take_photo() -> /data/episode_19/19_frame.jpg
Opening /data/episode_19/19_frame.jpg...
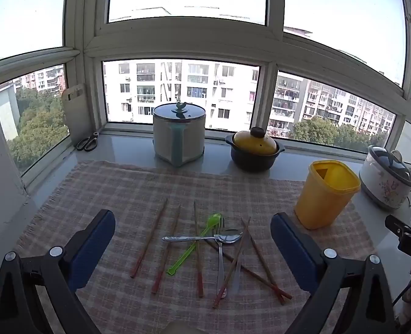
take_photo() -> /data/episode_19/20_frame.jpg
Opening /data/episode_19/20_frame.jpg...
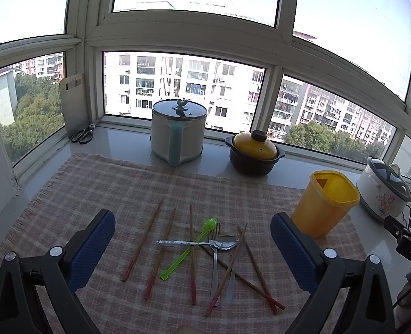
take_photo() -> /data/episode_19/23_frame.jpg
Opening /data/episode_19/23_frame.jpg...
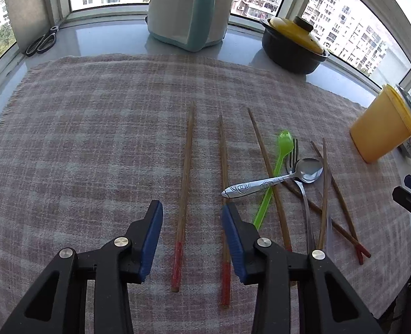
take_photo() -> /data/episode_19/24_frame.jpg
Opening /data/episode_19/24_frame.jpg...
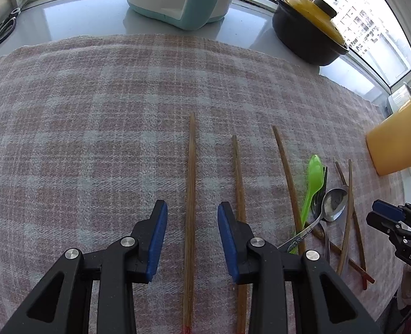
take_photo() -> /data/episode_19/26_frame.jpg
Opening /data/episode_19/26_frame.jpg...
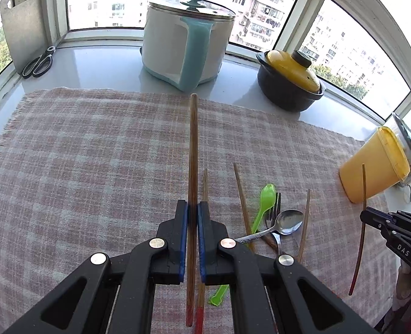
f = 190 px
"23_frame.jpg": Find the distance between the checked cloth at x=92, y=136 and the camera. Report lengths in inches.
7.5 in.
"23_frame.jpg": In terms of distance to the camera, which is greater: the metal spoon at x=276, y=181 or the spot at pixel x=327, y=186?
The spot at pixel x=327, y=186.
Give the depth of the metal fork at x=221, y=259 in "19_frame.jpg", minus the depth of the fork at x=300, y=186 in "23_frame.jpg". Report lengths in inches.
4.7 in.
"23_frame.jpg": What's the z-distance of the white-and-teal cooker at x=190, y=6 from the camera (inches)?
8.6 in.
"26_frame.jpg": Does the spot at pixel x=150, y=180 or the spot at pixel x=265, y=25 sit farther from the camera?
The spot at pixel x=265, y=25.
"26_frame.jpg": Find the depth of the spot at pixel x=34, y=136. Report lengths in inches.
8.0 in.
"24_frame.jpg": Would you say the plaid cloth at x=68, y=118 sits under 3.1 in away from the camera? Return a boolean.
False
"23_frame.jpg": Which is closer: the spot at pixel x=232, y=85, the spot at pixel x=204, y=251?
The spot at pixel x=204, y=251.
